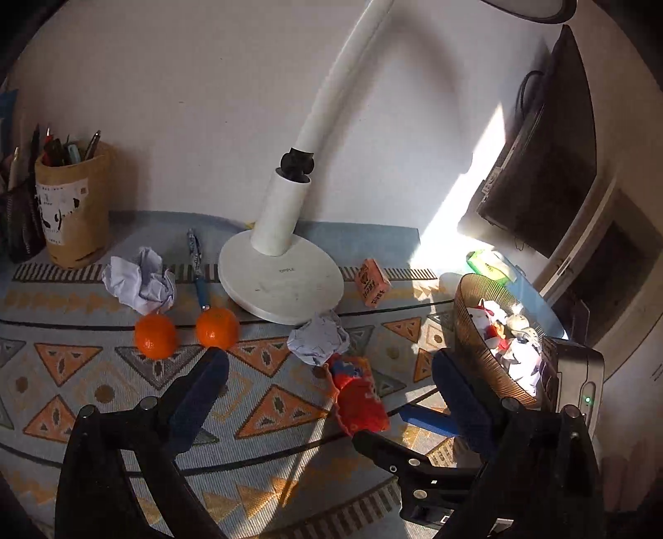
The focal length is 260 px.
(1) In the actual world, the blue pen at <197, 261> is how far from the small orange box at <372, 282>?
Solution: ~21.7 centimetres
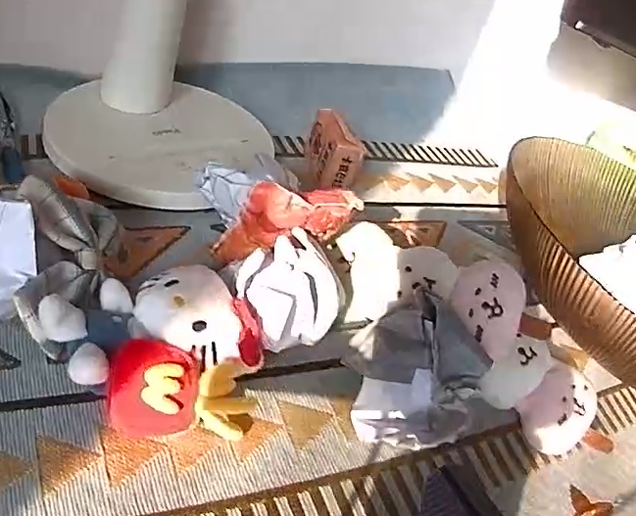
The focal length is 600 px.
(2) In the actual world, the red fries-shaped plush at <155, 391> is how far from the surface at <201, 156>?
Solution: ~19.7 centimetres
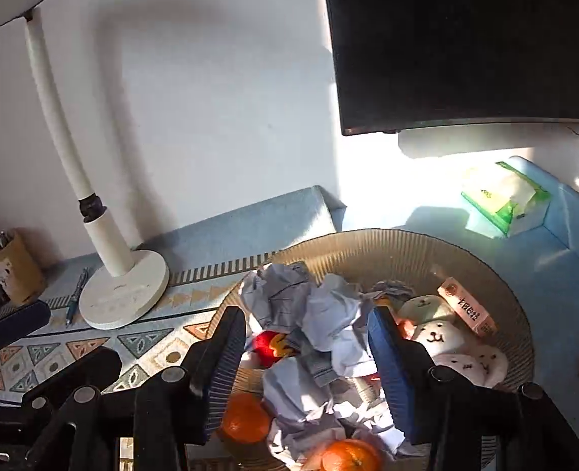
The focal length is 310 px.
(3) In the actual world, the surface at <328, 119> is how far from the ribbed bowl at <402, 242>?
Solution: ~22.1 centimetres
